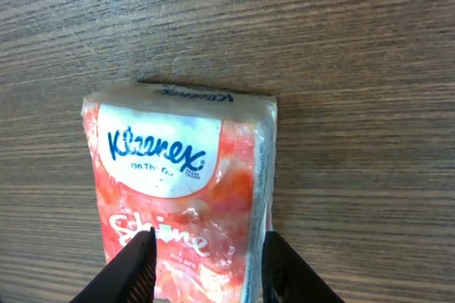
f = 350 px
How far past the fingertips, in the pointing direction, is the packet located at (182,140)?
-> 0.3 inches
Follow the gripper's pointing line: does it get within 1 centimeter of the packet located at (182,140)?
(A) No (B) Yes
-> (A)
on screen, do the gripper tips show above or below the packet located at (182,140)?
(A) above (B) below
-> (B)
